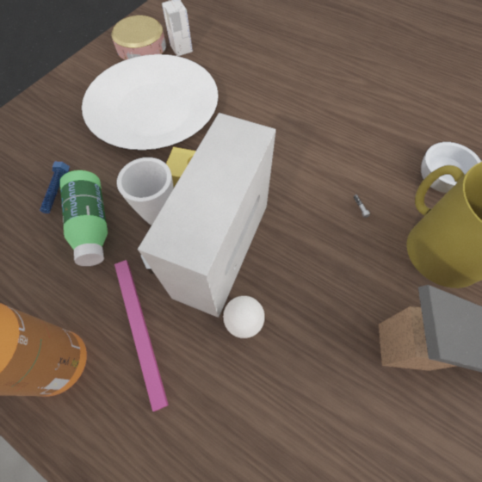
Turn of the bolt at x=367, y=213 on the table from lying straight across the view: 71°
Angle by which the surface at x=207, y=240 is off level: 0°
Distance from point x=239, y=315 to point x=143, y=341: 11.0cm
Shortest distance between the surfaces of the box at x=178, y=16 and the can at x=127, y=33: 0.8cm
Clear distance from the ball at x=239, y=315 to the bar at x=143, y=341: 8.1cm
